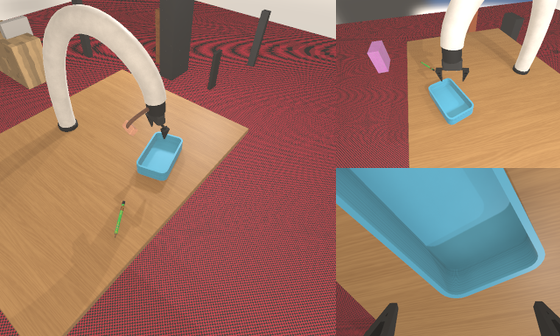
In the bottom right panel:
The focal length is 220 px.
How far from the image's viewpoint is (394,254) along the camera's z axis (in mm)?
297

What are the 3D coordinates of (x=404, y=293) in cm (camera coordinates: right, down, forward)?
(-7.1, 6.7, 35.5)

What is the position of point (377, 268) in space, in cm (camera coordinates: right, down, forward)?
(-10.1, 2.3, 31.5)

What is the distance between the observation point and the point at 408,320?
41.2 cm

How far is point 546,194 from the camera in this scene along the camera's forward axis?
0.23 metres

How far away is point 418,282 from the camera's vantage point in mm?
336

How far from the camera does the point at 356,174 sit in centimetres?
21.8

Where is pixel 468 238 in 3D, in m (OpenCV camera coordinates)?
(0.026, -0.017, 0.273)

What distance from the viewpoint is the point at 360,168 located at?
0.21m

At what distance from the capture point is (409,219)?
0.26 m

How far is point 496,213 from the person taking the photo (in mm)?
248

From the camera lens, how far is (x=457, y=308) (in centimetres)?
38.5
